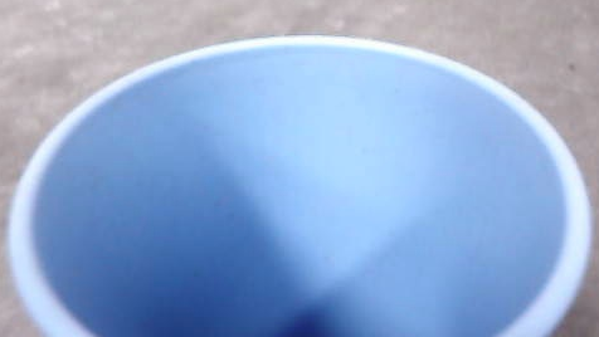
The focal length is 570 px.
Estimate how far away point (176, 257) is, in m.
0.12
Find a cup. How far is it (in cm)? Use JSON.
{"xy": [290, 245], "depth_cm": 12.8}
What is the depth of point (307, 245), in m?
0.13
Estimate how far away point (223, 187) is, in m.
0.12
